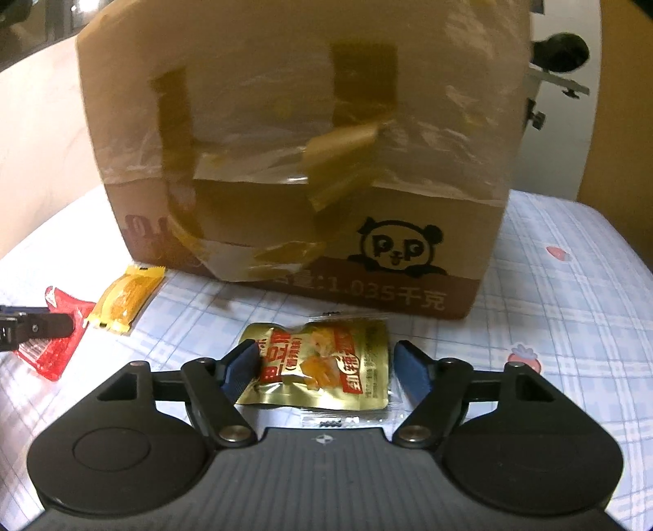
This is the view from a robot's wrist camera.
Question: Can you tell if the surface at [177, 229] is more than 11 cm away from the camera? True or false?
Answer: True

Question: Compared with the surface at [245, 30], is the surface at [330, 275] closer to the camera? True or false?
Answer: False

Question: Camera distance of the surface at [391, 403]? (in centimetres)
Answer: 14.1 cm

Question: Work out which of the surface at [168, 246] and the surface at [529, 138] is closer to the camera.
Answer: The surface at [168, 246]

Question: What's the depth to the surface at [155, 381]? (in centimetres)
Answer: 8.0 cm

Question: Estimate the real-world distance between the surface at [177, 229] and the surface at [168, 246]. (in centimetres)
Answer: 4.8 cm

